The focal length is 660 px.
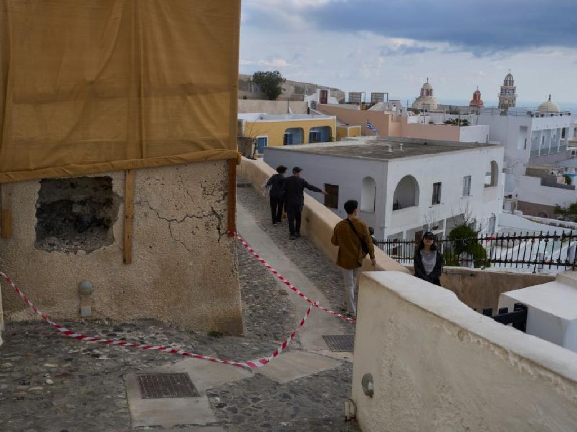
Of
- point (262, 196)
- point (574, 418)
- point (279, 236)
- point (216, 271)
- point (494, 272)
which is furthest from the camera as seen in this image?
point (262, 196)

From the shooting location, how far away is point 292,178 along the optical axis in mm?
11633

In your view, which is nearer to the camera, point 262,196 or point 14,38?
point 14,38

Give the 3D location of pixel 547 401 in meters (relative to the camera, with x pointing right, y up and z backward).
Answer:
(1.16, -0.83, -2.96)

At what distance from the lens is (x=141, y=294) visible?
696cm

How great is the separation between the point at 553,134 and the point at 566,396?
66.2 metres

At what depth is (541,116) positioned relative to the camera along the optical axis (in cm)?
6094

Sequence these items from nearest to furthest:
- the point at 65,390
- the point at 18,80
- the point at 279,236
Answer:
the point at 65,390 < the point at 18,80 < the point at 279,236

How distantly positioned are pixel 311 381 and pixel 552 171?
2085 inches

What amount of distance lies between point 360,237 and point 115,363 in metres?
3.82

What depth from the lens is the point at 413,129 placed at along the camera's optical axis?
5516cm

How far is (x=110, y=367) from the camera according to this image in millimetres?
5754

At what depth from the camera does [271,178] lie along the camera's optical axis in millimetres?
12844

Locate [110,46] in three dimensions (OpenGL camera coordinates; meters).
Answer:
(-1.75, 1.67, -6.50)

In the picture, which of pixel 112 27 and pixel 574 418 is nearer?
pixel 574 418

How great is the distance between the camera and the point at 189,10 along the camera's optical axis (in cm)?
680

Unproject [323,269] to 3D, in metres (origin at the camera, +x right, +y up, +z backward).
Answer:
(0.57, -0.89, -10.91)

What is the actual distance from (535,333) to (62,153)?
4.59 metres

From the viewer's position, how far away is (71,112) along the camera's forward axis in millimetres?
6469

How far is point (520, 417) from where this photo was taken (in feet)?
10.3

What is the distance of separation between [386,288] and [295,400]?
179cm

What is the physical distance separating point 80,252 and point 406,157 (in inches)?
951

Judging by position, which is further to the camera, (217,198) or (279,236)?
(279,236)
